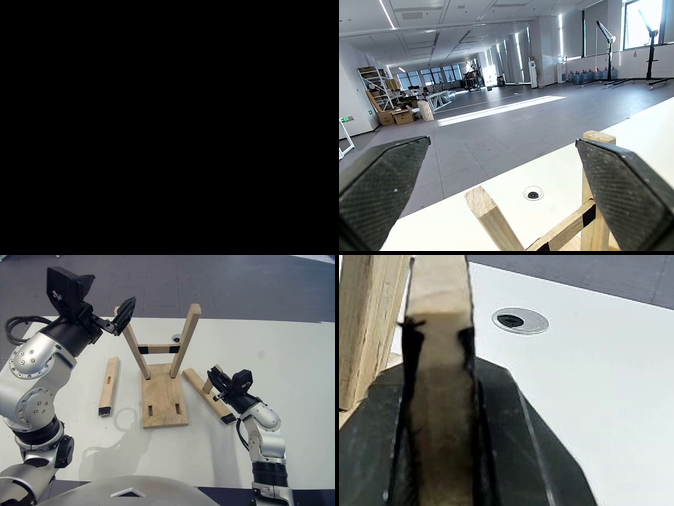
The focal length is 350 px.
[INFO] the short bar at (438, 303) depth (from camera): 6.3 cm.
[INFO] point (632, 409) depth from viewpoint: 26.7 cm.
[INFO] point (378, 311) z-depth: 16.4 cm.
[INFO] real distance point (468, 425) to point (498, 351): 23.5 cm.
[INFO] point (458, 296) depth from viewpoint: 6.6 cm.
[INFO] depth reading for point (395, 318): 18.3 cm.
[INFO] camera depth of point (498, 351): 30.4 cm.
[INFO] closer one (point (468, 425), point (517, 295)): Point (468, 425).
